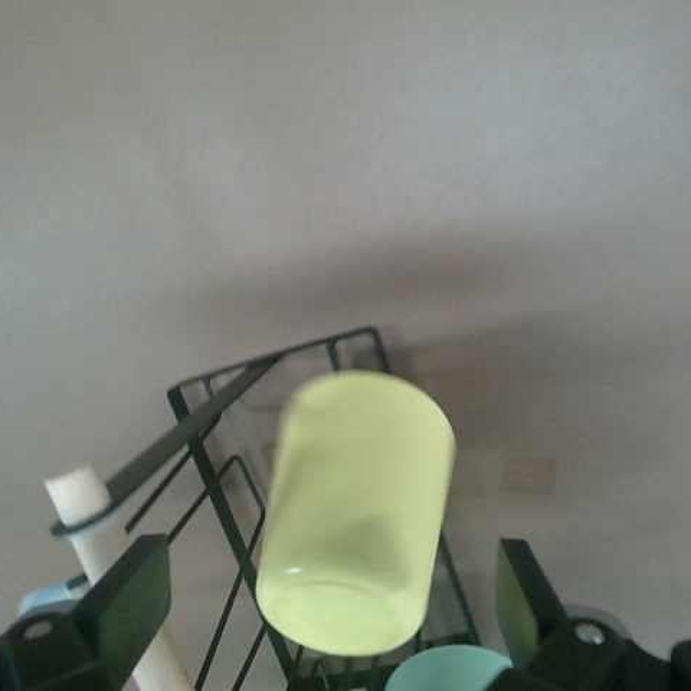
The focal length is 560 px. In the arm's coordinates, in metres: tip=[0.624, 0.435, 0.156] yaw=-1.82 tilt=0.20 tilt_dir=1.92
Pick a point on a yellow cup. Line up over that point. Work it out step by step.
Yellow cup: pixel (366, 442)
Where the gripper would land: (353, 510)
Gap right in the picture: about 0.001 m
Gap up in the picture: about 0.016 m
Picture right, in the arm's axes = (cos(yaw), sin(yaw)) = (cos(-1.82), sin(-1.82)) = (-0.247, -0.969)
Picture up, in the arm's axes = (-sin(yaw), cos(yaw)) = (0.969, -0.247)
Move = gap right * picture right + gap up * picture up = 0.001 * (-0.247, -0.969) + 0.016 * (0.969, -0.247) = (0.015, -0.005) m
New position = tip + move = (0.624, 0.435) + (0.015, -0.005) = (0.639, 0.430) m
Length of the move = sqrt(0.015^2 + (-0.005)^2) = 0.016 m
Lined up already (within 0.02 m)? 0.016 < 0.02, so yes
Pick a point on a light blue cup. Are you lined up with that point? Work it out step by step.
Light blue cup: pixel (446, 668)
Where the gripper would land: (353, 510)
Gap right in the picture: about 0.032 m
Gap up in the picture: about -0.116 m
Picture right, in the arm's axes = (cos(yaw), sin(yaw)) = (cos(-1.82), sin(-1.82)) = (-0.247, -0.969)
Picture up, in the arm's axes = (-sin(yaw), cos(yaw)) = (0.969, -0.247)
Move = gap right * picture right + gap up * picture up = 0.032 * (-0.247, -0.969) + (-0.116) * (0.969, -0.247) = (-0.120, -0.002) m
New position = tip + move = (0.624, 0.435) + (-0.120, -0.002) = (0.504, 0.433) m
Length of the move = sqrt((-0.120)^2 + (-0.002)^2) = 0.120 m
Lined up (within 0.02 m)? 0.120 >= 0.02, so no
